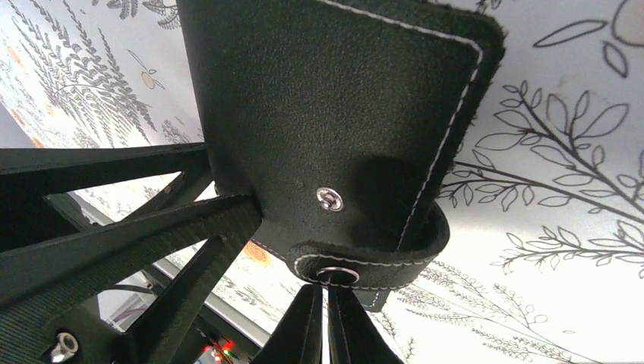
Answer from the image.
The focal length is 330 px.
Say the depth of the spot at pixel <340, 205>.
Around 89 mm.

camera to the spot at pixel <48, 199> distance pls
Around 116 mm.

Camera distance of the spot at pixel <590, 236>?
Around 70 mm.

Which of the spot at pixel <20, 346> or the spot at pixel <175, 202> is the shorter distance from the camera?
The spot at pixel <20, 346>.

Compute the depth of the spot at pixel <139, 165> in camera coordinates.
Around 124 mm.

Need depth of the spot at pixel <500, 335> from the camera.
Around 105 mm.

